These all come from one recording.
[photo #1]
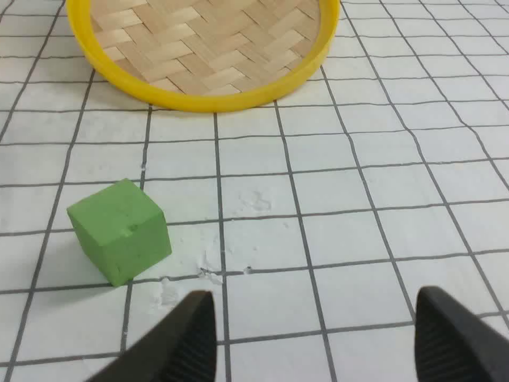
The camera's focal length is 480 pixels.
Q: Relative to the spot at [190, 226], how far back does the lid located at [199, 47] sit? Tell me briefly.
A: Roughly 0.121 m.
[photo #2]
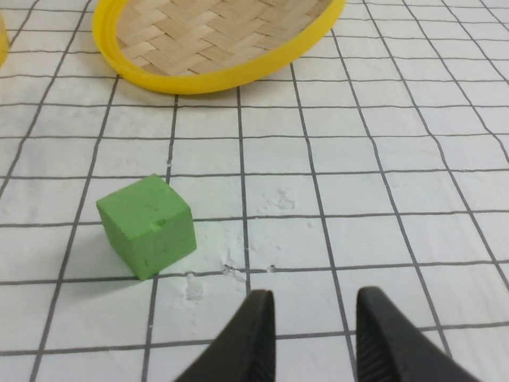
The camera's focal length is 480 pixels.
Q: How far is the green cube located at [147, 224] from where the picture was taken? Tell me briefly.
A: The green cube located at [147, 224] sits about 0.233 m away.
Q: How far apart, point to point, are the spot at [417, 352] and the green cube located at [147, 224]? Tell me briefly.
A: My estimate is 0.171 m.
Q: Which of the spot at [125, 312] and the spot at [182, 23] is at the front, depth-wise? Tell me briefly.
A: The spot at [125, 312] sits closer.
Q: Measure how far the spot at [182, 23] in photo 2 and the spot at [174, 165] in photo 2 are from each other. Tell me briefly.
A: Looks like 0.155 m.
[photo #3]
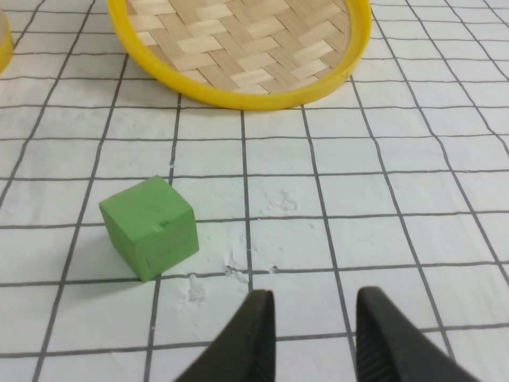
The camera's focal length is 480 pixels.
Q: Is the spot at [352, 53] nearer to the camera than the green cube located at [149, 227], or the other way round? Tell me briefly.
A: the green cube located at [149, 227]
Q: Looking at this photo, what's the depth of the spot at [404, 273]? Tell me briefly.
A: Looks like 0.255 m.
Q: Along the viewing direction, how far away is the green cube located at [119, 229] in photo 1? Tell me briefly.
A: Roughly 0.232 m from the viewpoint.
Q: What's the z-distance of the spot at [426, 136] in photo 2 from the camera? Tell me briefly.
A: 0.344 m.
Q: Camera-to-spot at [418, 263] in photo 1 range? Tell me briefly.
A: Roughly 0.258 m from the viewpoint.
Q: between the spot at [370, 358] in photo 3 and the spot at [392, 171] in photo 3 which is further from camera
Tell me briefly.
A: That's the spot at [392, 171] in photo 3.
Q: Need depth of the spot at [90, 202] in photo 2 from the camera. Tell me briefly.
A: Somewhere near 0.294 m.
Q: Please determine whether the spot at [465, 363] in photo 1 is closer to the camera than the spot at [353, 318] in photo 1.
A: Yes
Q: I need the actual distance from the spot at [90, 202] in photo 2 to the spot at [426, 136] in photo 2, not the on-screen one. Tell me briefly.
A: approx 0.233 m
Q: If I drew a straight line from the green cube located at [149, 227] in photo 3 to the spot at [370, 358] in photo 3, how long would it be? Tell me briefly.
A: About 0.154 m apart.
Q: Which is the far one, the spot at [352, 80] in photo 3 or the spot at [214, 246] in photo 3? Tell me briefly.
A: The spot at [352, 80] in photo 3.
